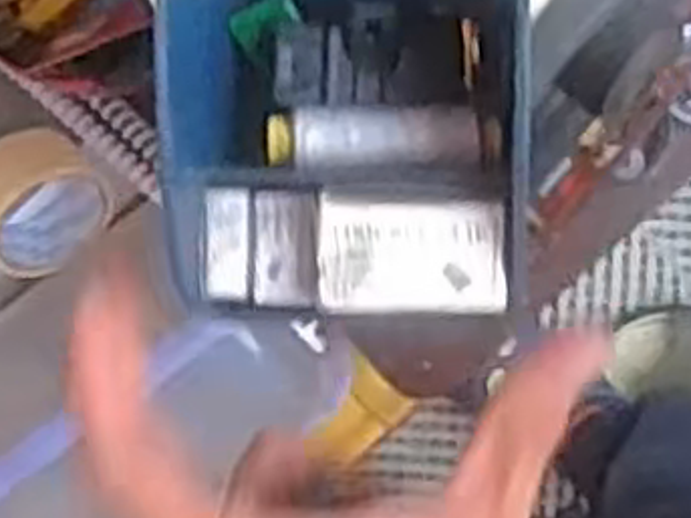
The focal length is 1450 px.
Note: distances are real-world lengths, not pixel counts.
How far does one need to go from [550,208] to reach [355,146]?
0.376 meters

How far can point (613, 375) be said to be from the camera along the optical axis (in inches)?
54.38

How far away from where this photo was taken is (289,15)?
417mm

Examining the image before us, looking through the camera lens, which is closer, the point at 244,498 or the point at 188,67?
the point at 188,67

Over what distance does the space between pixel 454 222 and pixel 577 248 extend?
534 mm

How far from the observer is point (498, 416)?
394mm

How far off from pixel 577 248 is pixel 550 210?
0.138 m

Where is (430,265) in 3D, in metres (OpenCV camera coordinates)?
(0.022, 0.002, 0.372)

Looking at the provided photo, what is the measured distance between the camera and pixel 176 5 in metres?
0.358

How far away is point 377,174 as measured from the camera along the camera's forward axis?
39.8cm

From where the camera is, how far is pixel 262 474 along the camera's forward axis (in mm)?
430

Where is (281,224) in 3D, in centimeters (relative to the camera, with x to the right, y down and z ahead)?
(-1.7, -0.9, 39.4)

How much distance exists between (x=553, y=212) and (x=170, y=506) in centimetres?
41.9

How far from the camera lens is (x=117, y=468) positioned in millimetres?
380

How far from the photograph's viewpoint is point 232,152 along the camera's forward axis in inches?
16.58

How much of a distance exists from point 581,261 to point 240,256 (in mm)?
535

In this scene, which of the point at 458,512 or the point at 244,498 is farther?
the point at 244,498

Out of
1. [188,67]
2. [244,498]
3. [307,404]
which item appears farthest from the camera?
[307,404]

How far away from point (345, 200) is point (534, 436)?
83 millimetres

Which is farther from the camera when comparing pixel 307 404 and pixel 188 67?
pixel 307 404

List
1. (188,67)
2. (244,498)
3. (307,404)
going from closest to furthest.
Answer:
1. (188,67)
2. (244,498)
3. (307,404)

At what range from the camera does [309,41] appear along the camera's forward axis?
40.8 centimetres

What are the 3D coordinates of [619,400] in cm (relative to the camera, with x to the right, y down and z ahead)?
(26.3, 13.6, 138.1)
